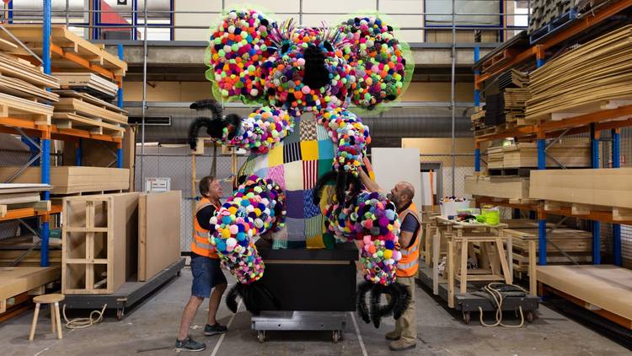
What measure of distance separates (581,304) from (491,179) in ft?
8.06

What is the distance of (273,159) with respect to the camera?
144 inches

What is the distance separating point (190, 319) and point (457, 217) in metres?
3.56

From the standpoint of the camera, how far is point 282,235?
149 inches

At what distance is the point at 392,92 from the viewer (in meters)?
3.78

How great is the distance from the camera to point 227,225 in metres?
3.20

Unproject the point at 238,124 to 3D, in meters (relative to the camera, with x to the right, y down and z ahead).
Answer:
(-0.56, -0.39, 3.36)

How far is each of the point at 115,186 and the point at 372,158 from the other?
4.25 m

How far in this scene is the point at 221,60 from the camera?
3.64 m

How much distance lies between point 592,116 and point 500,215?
14.8ft

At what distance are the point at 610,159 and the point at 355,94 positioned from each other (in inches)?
206

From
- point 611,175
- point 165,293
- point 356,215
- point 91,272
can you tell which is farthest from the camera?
point 165,293

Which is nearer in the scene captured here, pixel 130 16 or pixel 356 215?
pixel 356 215

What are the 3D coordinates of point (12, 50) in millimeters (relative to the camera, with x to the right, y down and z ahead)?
(-3608, -1516, 5457)

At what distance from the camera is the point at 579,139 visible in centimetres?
623

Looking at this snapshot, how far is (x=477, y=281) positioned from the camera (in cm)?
561

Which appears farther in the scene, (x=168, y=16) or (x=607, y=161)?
(x=168, y=16)

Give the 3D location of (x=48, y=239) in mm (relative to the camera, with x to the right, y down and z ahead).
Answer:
(-3355, 766, 5762)

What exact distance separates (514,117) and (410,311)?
3.65 metres

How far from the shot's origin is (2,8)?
10.9m

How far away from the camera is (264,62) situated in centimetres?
360

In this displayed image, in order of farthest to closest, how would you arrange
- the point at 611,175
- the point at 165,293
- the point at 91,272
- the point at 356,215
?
1. the point at 165,293
2. the point at 91,272
3. the point at 611,175
4. the point at 356,215
